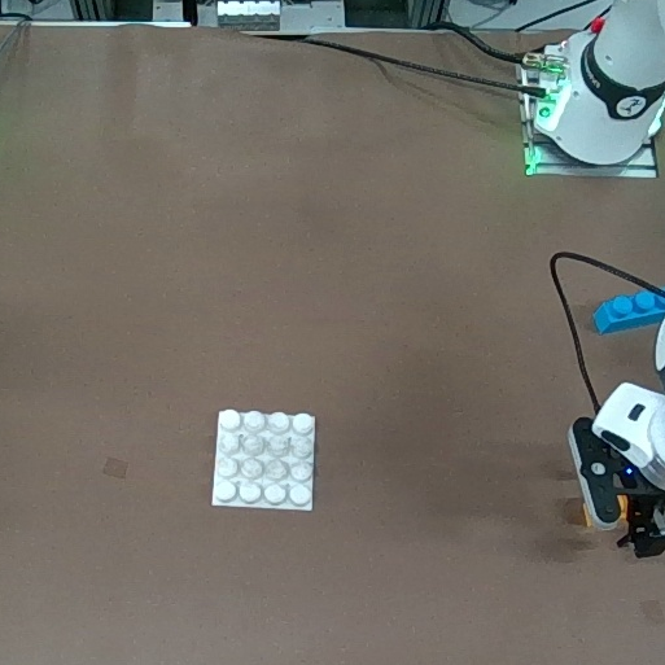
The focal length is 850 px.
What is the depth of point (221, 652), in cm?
103.4
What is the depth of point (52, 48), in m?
1.33
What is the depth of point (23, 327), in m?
1.18
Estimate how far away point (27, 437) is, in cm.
112.6
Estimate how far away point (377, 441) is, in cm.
112.3
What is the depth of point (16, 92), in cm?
130.6
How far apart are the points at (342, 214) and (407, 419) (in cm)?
32.8
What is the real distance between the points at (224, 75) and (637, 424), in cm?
83.2
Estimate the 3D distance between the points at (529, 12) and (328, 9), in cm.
53.0
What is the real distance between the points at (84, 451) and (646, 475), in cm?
67.3
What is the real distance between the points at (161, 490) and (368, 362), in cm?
33.4
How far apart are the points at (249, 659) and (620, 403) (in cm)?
51.2
